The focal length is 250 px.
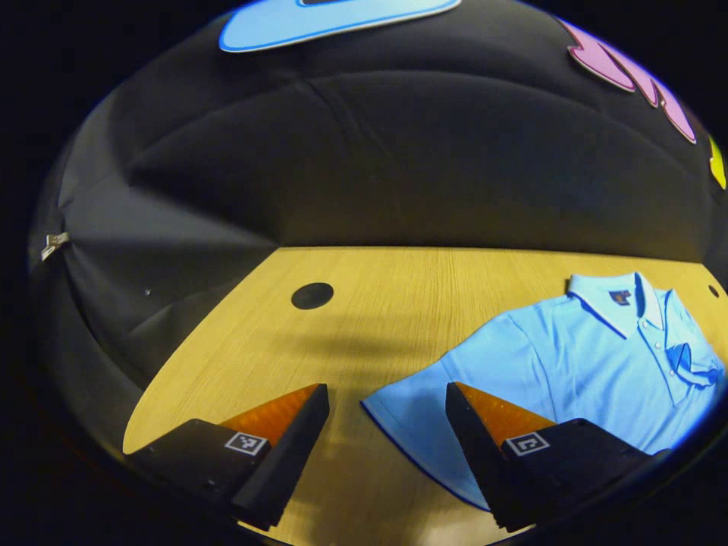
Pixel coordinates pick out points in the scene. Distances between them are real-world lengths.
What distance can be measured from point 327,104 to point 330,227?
0.203 meters

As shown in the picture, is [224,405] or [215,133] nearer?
[224,405]

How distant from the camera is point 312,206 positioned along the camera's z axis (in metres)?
0.315

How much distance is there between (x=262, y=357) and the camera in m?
0.220

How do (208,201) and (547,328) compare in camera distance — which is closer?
(547,328)

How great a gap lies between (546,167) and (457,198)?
0.398 ft

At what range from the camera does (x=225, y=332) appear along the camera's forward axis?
0.838ft

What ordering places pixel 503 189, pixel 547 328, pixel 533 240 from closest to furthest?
pixel 547 328 → pixel 503 189 → pixel 533 240

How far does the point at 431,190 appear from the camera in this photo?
10.30 inches

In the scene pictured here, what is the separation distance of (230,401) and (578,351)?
340mm

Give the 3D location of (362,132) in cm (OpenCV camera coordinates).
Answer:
(-0.5, -16.4, 21.1)

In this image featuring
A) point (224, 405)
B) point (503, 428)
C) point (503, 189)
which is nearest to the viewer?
point (503, 428)

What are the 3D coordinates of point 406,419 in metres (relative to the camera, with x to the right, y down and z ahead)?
(0.028, 0.120, 0.144)

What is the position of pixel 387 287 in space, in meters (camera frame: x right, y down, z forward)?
(0.029, 0.020, 0.296)

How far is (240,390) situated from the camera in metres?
0.185

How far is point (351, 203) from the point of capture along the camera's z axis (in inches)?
11.98

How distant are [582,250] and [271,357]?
476 mm

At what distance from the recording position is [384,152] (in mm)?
229

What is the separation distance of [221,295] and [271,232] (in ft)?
0.508

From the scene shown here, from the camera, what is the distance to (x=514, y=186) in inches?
8.94

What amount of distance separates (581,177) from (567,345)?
0.748 feet

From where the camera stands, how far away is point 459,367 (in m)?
0.180

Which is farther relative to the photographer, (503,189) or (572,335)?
(503,189)
